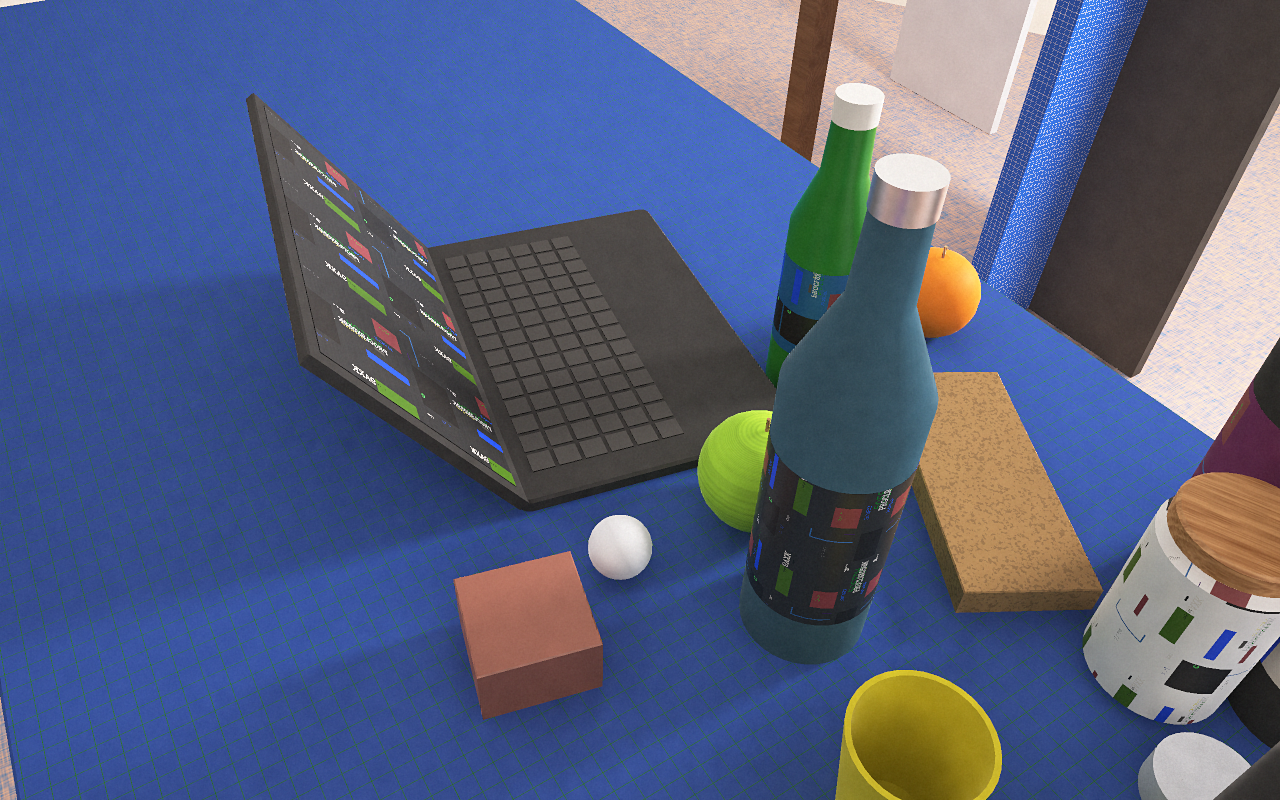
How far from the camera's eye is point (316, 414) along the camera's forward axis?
0.699m

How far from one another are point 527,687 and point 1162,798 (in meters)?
0.333

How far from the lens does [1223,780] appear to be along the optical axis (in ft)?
1.627

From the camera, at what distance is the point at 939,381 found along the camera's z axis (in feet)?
2.350

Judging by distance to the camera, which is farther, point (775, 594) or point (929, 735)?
point (775, 594)

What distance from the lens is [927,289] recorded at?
2.436ft

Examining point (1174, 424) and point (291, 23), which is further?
point (291, 23)

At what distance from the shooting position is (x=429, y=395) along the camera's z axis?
60.0 cm

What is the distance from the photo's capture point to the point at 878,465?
446mm

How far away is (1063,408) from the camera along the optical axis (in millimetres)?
731

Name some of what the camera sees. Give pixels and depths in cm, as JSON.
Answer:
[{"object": "bottle", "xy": [826, 222], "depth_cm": 63.0}, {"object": "box", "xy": [996, 507], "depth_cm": 62.7}]

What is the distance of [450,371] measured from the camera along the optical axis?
2.188 ft

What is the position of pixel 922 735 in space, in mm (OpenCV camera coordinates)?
(141, 167, 478)

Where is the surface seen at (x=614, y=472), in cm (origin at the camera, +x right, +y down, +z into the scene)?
(-1.7, 4.9, 65.1)

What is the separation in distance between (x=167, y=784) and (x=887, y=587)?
422 mm

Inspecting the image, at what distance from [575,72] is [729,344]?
530 millimetres

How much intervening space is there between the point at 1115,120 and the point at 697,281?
1.580 m

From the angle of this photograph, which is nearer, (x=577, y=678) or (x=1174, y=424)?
(x=577, y=678)
